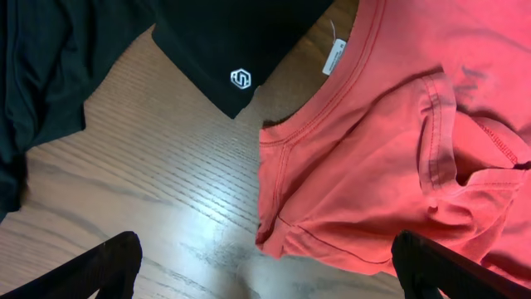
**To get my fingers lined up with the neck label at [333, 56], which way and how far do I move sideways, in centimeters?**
Right 6.0 centimeters

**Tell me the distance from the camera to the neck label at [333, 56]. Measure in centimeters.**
Approx. 24.3 centimeters

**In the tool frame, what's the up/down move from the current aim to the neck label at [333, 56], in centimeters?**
Up 4.1 centimeters

